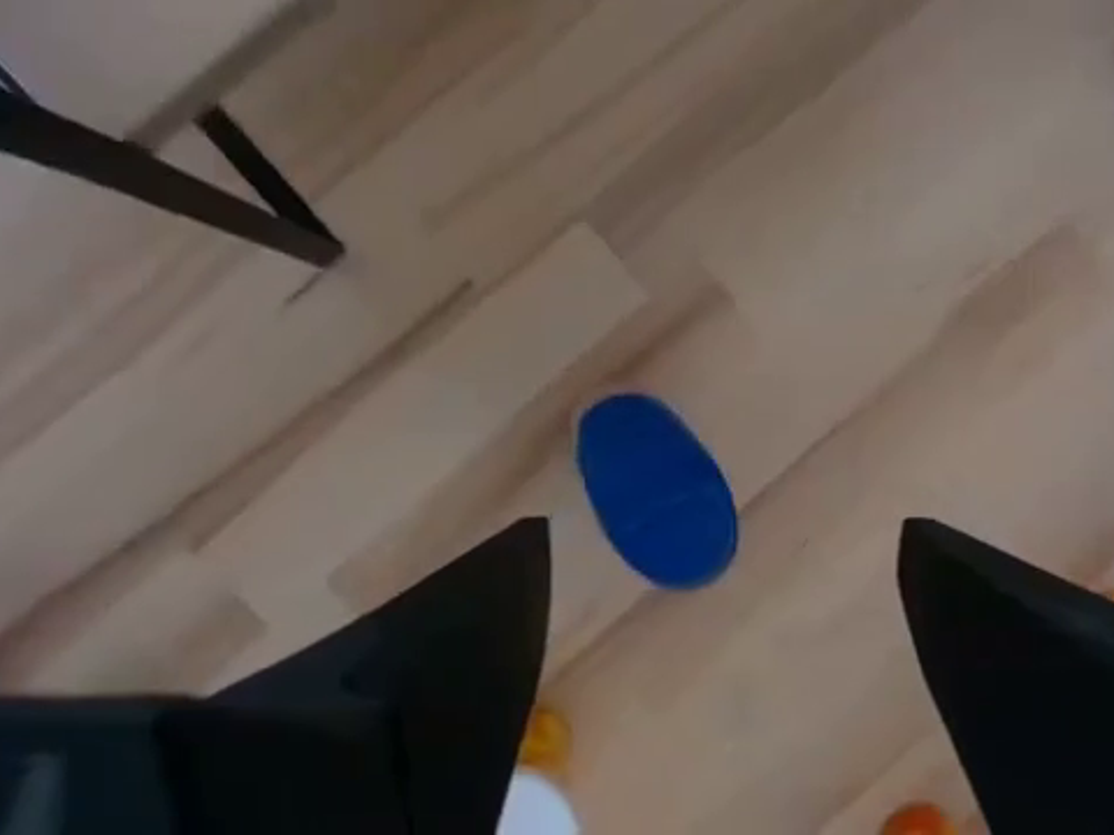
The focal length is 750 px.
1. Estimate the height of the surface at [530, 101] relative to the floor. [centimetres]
The surface at [530, 101] is 0.0 cm above the floor.
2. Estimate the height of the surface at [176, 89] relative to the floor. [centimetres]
The surface at [176, 89] is 14.7 cm above the floor.
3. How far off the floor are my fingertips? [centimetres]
The tool tip's height over the floor is 20.6 cm.
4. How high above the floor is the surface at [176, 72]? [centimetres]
The surface at [176, 72] is 14.7 cm above the floor.
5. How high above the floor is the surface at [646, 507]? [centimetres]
The surface at [646, 507] is 9.1 cm above the floor.
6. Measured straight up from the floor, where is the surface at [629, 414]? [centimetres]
Measured up from the floor, the surface at [629, 414] is at 7.5 cm.
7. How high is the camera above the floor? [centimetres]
The lens's height over the floor is 31.1 cm.
